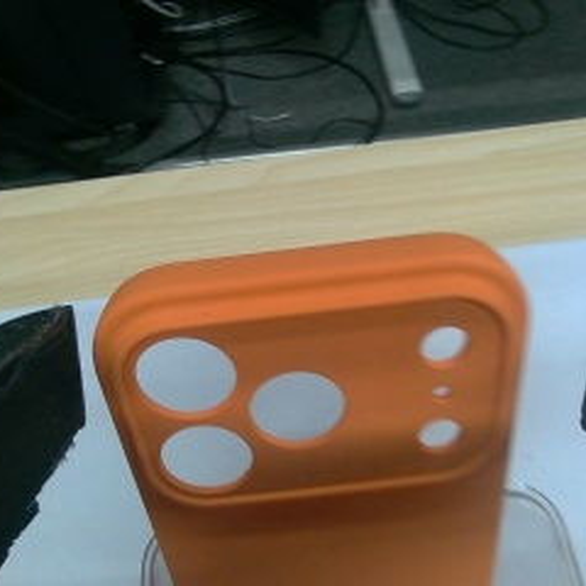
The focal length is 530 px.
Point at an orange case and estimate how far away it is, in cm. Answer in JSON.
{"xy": [355, 506], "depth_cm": 10.8}
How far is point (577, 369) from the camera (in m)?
0.215
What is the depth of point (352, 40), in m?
1.419
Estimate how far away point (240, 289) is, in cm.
8.6
